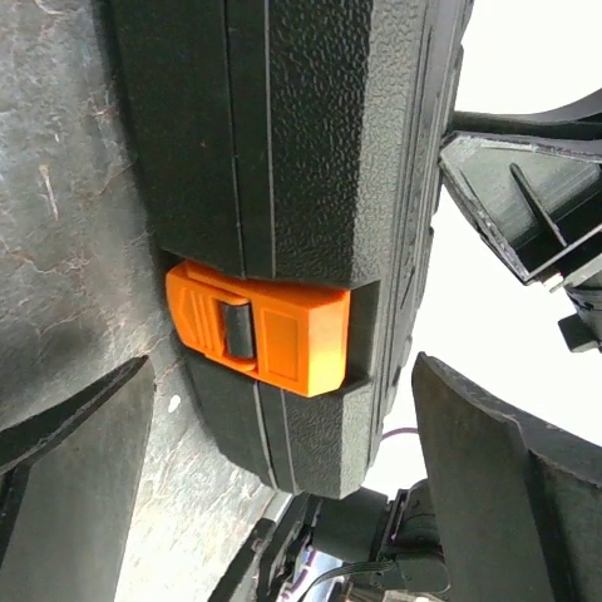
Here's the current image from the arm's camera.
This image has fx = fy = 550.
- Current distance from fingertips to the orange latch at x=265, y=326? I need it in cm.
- It measures 1.3 centimeters.
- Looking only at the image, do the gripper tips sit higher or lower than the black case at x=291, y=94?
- The gripper tips are lower in the image.
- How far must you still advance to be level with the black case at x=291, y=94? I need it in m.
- 0.020 meters.
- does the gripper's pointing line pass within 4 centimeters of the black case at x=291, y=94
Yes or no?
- no
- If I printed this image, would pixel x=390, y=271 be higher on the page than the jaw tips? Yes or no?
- Yes.
